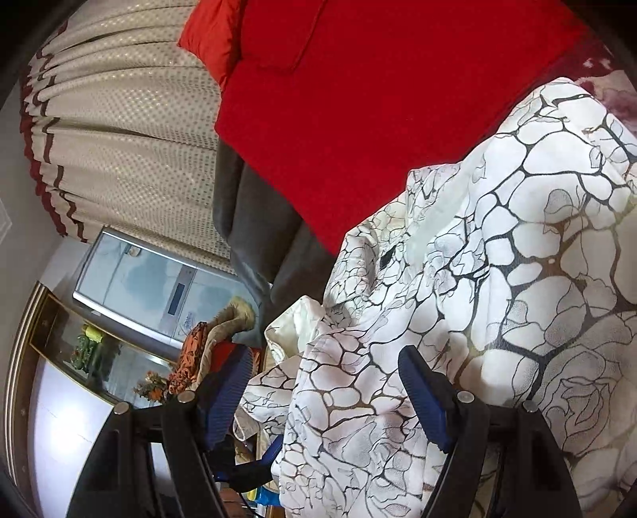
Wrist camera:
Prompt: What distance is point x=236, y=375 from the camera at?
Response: 9.3 cm

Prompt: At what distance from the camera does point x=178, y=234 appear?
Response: 124.4 cm

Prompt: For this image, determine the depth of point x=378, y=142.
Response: 32.7 cm

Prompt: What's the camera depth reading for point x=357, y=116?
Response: 32.2 cm

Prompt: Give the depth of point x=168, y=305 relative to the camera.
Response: 120.9 cm

